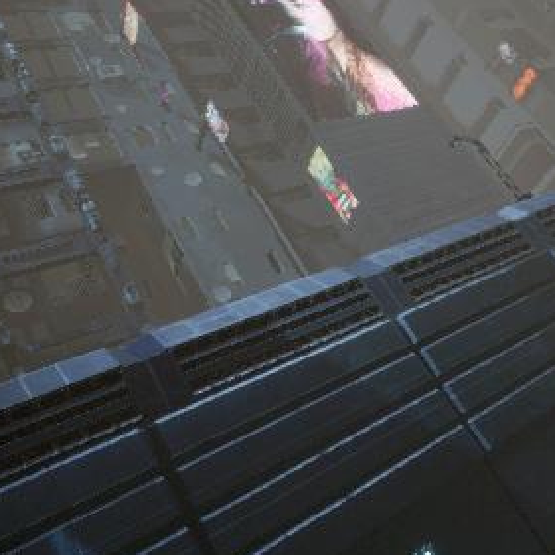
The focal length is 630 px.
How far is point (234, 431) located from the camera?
1214cm

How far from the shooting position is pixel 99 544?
1057cm

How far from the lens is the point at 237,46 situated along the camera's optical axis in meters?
38.4

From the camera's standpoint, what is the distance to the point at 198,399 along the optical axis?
41.7ft

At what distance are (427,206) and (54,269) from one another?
18.6 meters

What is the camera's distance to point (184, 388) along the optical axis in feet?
41.9

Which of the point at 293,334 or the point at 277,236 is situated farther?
the point at 277,236

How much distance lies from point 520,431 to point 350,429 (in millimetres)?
4065

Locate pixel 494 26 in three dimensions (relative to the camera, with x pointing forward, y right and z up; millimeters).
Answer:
(59249, 21669, 24917)

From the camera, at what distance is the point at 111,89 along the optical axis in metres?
34.0

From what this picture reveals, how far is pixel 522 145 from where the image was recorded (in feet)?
184

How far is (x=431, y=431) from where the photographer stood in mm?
13111

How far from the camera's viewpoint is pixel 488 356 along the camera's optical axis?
14859 millimetres

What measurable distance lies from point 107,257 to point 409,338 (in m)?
15.1

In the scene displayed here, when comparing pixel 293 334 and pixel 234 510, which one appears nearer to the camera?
pixel 234 510

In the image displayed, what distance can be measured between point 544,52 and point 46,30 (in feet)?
151

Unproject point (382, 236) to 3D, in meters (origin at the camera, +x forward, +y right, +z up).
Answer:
(31.86, 5.51, 2.17)

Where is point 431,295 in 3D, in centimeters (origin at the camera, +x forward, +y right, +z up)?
(1584, 401, -43)

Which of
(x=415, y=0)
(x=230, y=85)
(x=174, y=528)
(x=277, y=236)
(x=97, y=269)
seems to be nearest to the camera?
(x=174, y=528)

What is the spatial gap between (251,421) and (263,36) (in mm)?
46667

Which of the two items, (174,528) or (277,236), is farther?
(277,236)

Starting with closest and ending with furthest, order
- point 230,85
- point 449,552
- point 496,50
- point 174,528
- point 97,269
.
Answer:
point 174,528 → point 449,552 → point 97,269 → point 230,85 → point 496,50

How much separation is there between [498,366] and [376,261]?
4.08 metres
